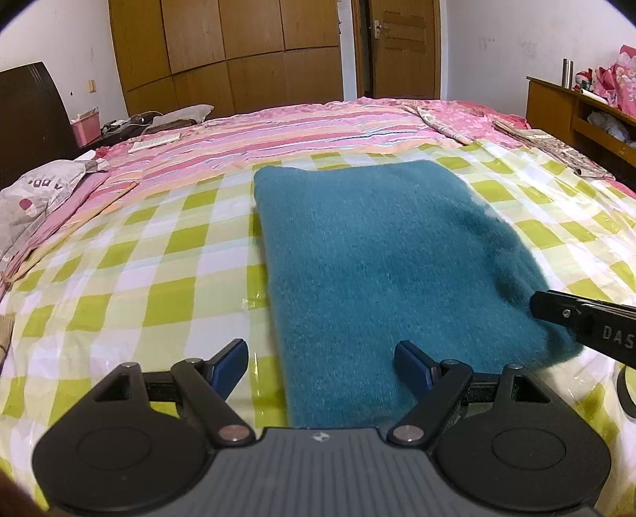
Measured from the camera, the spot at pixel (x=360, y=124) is 732 mm away.
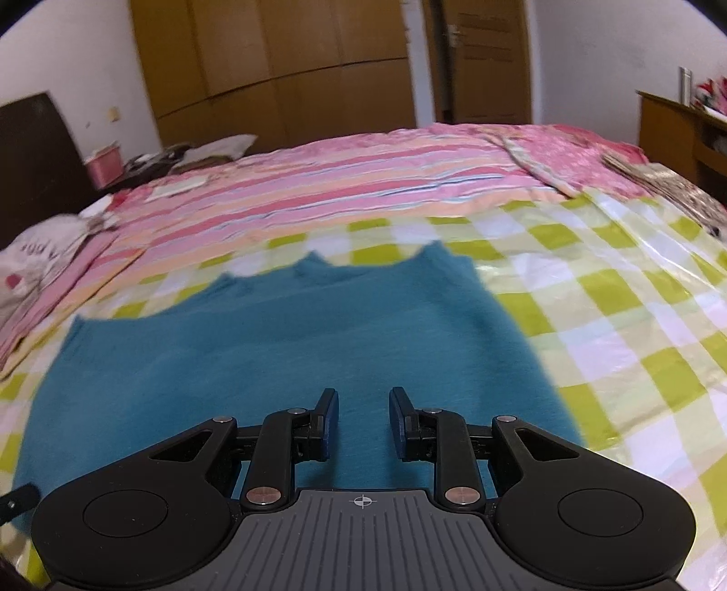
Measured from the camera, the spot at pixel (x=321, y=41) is 1500 mm away.
